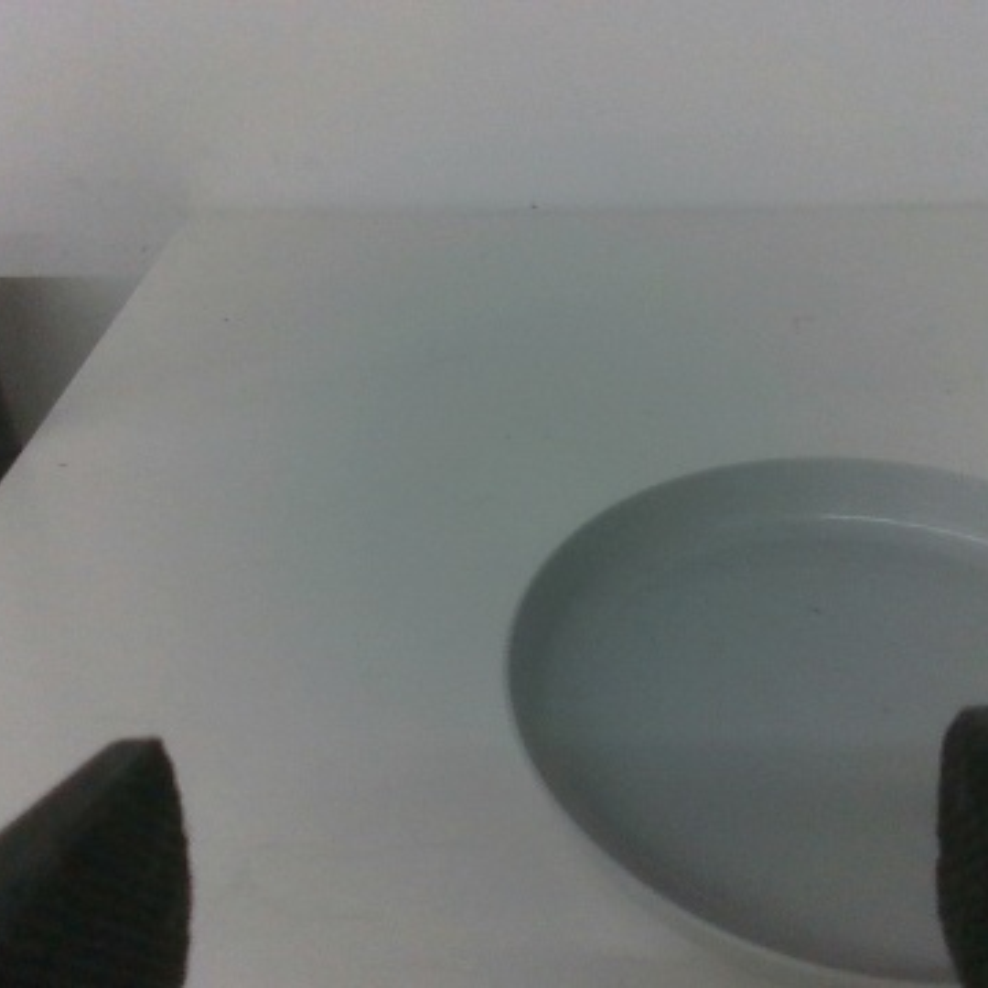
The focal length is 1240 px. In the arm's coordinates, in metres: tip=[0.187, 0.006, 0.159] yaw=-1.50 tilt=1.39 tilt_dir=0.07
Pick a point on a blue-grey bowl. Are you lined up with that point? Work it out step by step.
Blue-grey bowl: pixel (890, 698)
Going straight down, the gripper lands: below the image
Gap right in the image: about 0.087 m
Gap up in the image: about 0.158 m
Image right, in the arm's axes = (cos(yaw), sin(yaw)) = (cos(-1.50), sin(-1.50)) = (0.071, -0.997)
Image up, in the arm's axes = (-sin(yaw), cos(yaw)) = (0.997, 0.071)
Move = gap right * image right + gap up * image up = 0.087 * (0.071, -0.997) + 0.158 * (0.997, 0.071) = (0.164, -0.076) m
Goal = tip + move = (0.187, 0.006) + (0.164, -0.076) = (0.351, -0.070) m
Length of the move = sqrt(0.164^2 + (-0.076)^2) = 0.181 m
Lined up (within 0.02 m)? 0.181 >= 0.02, so no
